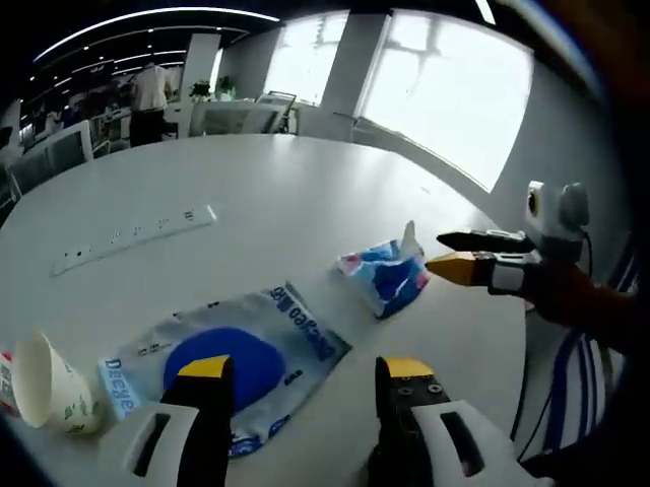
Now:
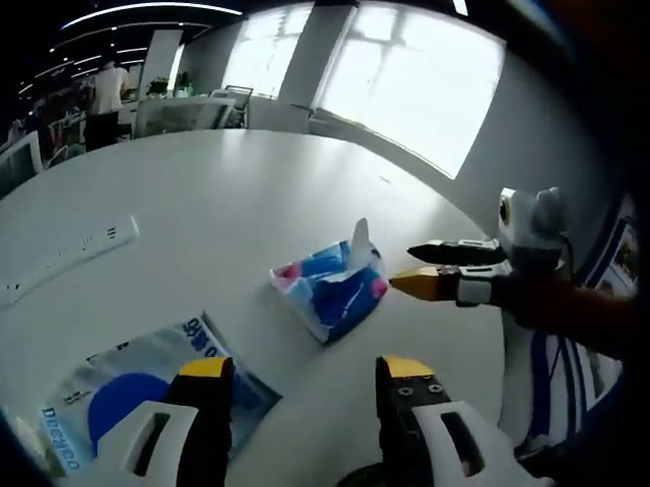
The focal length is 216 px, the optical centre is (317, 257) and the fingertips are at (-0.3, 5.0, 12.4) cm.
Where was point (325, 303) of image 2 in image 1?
[382, 284]
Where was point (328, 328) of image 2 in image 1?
[384, 303]
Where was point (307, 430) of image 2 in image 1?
[367, 383]
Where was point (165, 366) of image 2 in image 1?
[253, 323]
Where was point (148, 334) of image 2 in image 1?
[237, 297]
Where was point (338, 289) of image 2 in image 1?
[392, 275]
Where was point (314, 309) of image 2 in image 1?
[374, 287]
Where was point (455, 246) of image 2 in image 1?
[484, 235]
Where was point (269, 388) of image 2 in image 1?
[343, 340]
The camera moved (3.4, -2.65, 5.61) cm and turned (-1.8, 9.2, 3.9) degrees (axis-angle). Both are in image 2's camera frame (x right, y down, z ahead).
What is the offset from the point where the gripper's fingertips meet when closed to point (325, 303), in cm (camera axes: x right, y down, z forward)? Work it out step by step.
In image 1: (382, 284)
Lens distortion: small
Without the rotation = (382, 284) rotated by (1.8, -9.2, -3.9) degrees = (347, 273)
Parallax in y = 273 − 303 = -30 px
Pixels from centre = 273 − 257 = 16 px
Depth = (focal length × move down − pixels from centre × move ahead) / parallax = (216 × (-2.65) − 16 × 5.61) / (-30) = (-572.4 − 89.76) / (-30) = -662.16 / (-30) = 22.1 cm
Right of the camera = (x − centre x) × depth / focal length = (325 − 317) × 22.1 / 216 = 0.8 cm
Down from the camera = (y − centre y) × depth / focal length = (303 − 257) × 22.1 / 216 = 4.7 cm
From the fingertips = (right, down, depth) − fingertips = (0.8, 4.7, 22.1) − (-0.3, 5.0, 12.4) = (1.1, -0.3, 9.7) cm
If I closed now, would that point be between the fingertips? no
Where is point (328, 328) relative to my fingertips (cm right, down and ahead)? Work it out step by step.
In image 1: (384, 303)
Lens distortion: small
Without the rotation = (384, 303) rotated by (1.8, -9.2, -3.9) degrees = (350, 291)
Parallax in y = 291 − 328 = -37 px
Pixels from centre = 291 − 257 = 34 px
Depth = (focal length × move down − pixels from centre × move ahead) / parallax = (216 × (-2.65) − 34 × 5.61) / (-37) = (-572.4 − 190.74) / (-37) = -763.14 / (-37) = 20.6 cm
Right of the camera ≈ 1.1 cm
Down from the camera ≈ 7.1 cm
From the fingertips = (right, down, depth) − fingertips = (1.1, 7.1, 20.6) − (-0.3, 5.0, 12.4) = (1.4, 2.1, 8.2) cm
If I closed now, would that point be between the fingertips? no
